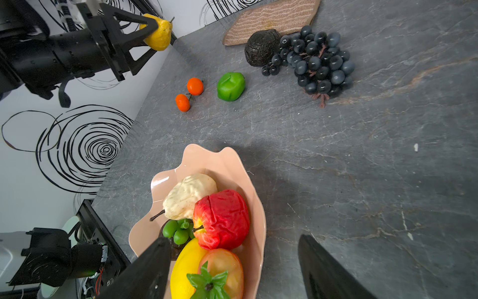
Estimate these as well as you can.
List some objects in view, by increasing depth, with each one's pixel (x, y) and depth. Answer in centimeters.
tomato with green leaves: [220, 275], 15.1 cm
red apple: [223, 216], 19.3 cm
cream-colored fruit: [179, 204], 23.0 cm
black grape bunch: [323, 69], 23.9 cm
green grape: [181, 236], 24.1 cm
green grape: [169, 229], 24.6 cm
pink scalloped bowl: [225, 166], 26.9 cm
dark avocado: [259, 49], 33.0 cm
green bell pepper: [230, 86], 34.5 cm
brown wooden board: [287, 17], 37.6 cm
orange cherry tomato: [195, 86], 44.1 cm
orange cherry tomato: [182, 103], 44.5 cm

